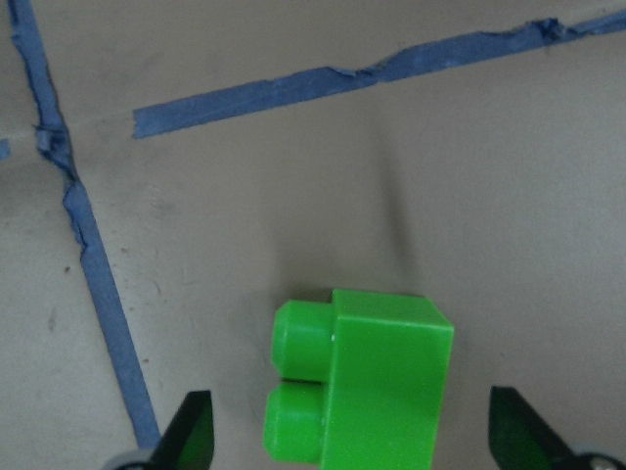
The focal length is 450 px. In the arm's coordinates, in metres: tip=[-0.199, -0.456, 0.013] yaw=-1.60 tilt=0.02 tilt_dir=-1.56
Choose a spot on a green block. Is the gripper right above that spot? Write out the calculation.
Green block: pixel (366, 354)
Spot straight below the gripper: (348, 398)
Offset right in the picture ≈ 0.005 m
Offset up in the picture ≈ 0.021 m
Picture right, in the arm's axes = (cos(yaw), sin(yaw)) = (cos(-1.60), sin(-1.60)) = (-0.029, -1.000)
Picture up, in the arm's axes = (-sin(yaw), cos(yaw)) = (1.000, -0.029)
Move = offset right · picture right + offset up · picture up = 0.005 · (-0.029, -1.000) + 0.021 · (1.000, -0.029) = (0.021, -0.006) m
Goal = tip + move = (-0.199, -0.456) + (0.021, -0.006) = (-0.178, -0.462) m
Length of the move = √(0.021² + (-0.006)²) = 0.022 m
Lined up (within 0.02 m)? 0.022 ≥ 0.02, so no
